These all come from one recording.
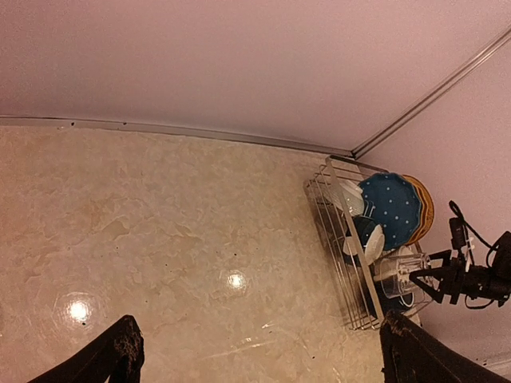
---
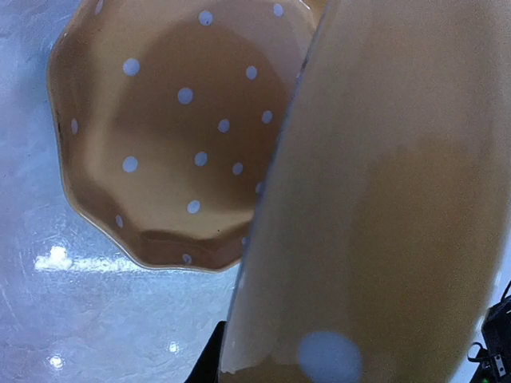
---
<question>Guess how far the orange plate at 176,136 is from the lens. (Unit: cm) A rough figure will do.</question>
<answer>13</answer>
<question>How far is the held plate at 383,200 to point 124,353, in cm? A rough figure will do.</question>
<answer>24</answer>
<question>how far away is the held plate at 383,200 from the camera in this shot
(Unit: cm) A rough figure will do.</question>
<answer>5</answer>
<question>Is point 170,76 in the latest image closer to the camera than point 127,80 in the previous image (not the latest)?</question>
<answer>yep</answer>
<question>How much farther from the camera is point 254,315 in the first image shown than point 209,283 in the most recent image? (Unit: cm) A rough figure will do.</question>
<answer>22</answer>
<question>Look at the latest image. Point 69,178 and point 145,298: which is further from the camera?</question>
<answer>point 145,298</answer>
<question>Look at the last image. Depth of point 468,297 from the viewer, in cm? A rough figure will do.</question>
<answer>4</answer>
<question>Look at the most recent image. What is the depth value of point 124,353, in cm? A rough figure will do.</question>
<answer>19</answer>
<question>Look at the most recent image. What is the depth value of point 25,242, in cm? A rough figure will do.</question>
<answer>12</answer>
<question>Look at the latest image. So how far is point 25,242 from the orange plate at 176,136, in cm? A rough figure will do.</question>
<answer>11</answer>
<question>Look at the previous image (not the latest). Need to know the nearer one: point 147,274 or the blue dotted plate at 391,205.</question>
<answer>point 147,274</answer>
